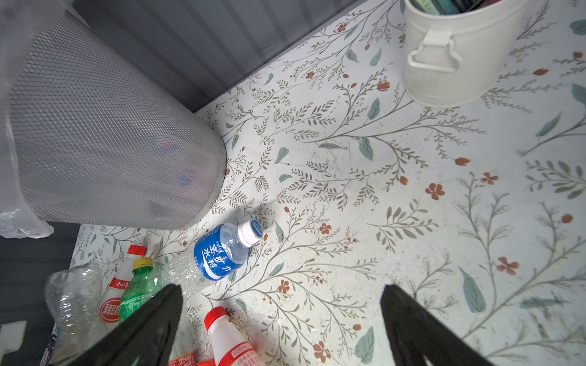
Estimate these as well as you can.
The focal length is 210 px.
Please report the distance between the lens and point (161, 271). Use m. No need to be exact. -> Estimated at 0.39 meters.
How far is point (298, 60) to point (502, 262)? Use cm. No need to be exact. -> It comes to 38 centimeters.
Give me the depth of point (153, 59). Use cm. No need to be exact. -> About 42 centimeters from the camera.
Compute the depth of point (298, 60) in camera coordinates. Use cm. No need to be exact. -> Close to 39 centimeters.
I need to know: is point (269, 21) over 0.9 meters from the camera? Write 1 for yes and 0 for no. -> 0
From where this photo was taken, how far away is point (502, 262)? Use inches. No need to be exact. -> About 7 inches from the camera.
